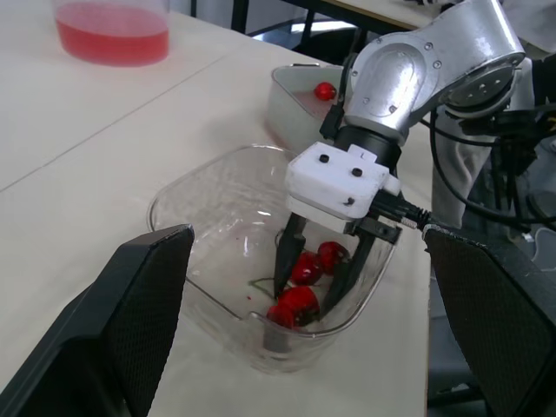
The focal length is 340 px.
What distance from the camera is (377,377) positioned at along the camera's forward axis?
0.250 m

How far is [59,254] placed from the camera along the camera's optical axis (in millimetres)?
263

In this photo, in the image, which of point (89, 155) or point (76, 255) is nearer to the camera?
point (76, 255)

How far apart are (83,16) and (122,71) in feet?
0.264

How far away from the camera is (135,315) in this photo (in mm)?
64

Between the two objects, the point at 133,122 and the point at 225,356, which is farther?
the point at 133,122

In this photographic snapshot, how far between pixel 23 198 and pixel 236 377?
0.241 meters

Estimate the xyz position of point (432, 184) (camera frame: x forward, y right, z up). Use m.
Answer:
(0.450, 0.203, 0.032)

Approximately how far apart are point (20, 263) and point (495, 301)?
0.981 feet

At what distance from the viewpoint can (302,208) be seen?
19.8cm

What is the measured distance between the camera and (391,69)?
0.224 m

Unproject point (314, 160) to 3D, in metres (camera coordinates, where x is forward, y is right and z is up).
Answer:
(0.190, 0.020, 0.027)

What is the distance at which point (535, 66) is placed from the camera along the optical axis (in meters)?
0.307

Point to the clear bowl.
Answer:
(200, 225)

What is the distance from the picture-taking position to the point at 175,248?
0.084m

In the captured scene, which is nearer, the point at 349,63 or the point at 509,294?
the point at 509,294

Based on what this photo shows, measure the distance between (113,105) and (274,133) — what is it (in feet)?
0.686

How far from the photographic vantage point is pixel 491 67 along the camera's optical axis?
0.719 feet
